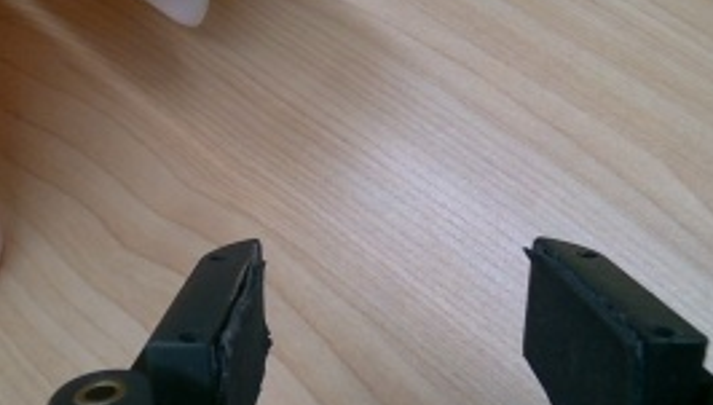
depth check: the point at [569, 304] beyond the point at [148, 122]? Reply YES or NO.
NO.

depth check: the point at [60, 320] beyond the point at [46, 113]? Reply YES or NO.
NO.

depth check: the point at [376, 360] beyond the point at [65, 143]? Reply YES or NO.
NO.

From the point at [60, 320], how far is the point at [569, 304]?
Approximately 15.0 cm.

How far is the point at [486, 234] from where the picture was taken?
Estimated at 17.3 cm.

